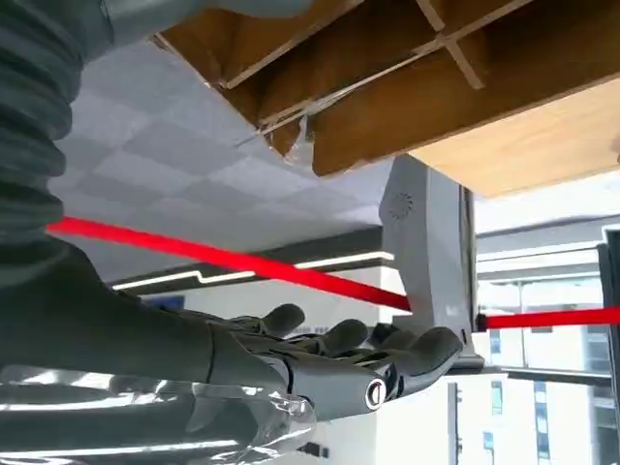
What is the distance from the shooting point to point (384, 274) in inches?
133.63

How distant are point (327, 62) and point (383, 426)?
3.367m

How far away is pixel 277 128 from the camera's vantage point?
225 mm

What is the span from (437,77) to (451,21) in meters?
0.037

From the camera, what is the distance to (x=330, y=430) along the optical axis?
11.025 ft

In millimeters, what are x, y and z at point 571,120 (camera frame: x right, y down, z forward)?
(260, -112, 394)

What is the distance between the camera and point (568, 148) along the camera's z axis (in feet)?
1.470

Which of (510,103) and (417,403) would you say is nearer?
(510,103)

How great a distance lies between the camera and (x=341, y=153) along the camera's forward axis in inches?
8.27

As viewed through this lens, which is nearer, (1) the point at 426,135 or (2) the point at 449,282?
(1) the point at 426,135

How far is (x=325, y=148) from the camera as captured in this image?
0.222 meters

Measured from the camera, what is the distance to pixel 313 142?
233 mm

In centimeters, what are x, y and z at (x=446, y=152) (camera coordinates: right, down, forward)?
(16.0, -9.4, 47.9)

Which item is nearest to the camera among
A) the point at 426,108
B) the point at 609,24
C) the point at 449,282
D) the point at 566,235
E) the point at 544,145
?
the point at 609,24

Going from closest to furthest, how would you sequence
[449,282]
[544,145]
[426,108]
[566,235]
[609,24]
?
[609,24] < [426,108] < [544,145] < [449,282] < [566,235]

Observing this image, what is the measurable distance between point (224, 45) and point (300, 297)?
3948 mm

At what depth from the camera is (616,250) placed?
3.006 m

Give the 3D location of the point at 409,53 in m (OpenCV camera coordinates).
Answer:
(0.036, -0.065, 0.150)

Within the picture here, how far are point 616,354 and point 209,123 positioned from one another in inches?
121.81

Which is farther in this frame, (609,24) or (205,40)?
(205,40)

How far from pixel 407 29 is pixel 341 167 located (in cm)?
7.2

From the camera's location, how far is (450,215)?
1.407 metres
